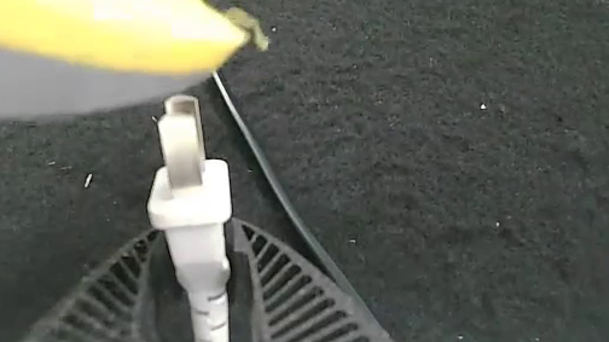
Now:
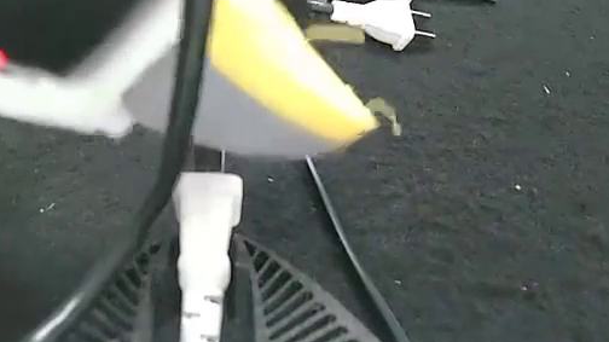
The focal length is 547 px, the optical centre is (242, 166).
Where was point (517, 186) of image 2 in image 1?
[483, 106]
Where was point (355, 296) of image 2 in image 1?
hidden
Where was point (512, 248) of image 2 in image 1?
[482, 180]
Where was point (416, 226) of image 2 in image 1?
[370, 173]
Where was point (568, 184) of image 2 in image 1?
[541, 94]
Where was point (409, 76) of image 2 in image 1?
out of view
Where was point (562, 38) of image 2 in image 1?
out of view
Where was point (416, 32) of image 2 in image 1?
out of view
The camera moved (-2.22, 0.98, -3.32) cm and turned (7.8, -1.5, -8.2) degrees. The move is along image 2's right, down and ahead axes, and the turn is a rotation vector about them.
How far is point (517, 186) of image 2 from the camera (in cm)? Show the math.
In image 1: (483, 106)
Lens distortion: small
With the camera's turn undone = (483, 106) rotated by (-7.8, 1.5, 8.2) degrees = (501, 217)
Shift in y = 217 - 186 = 31 px
Pixels from centre = 217 - 166 = 51 px
Depth = (focal length * move down - pixels from centre * move ahead) / shift = (547 * 0.98 - 51 * (-3.32)) / 31 = (536.06 - (-169.32)) / 31 = 705.38 / 31 = 22.8 cm
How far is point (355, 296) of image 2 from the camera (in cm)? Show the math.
In image 1: hidden, so can't triangulate
Depth by eye ≈ 19.4 cm
